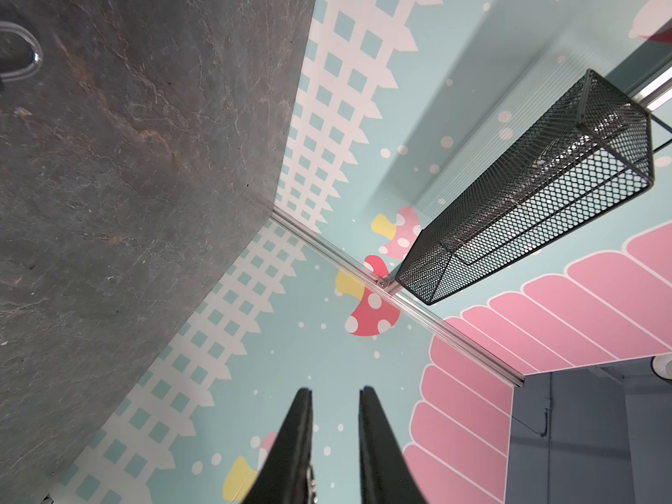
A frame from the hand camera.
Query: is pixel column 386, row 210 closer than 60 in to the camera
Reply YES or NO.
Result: YES
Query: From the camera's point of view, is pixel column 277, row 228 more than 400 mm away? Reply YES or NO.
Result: YES
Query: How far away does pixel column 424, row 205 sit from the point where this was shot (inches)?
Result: ~24 in
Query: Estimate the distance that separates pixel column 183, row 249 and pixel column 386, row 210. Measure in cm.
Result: ~45 cm
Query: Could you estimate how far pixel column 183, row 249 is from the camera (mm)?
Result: ~445 mm
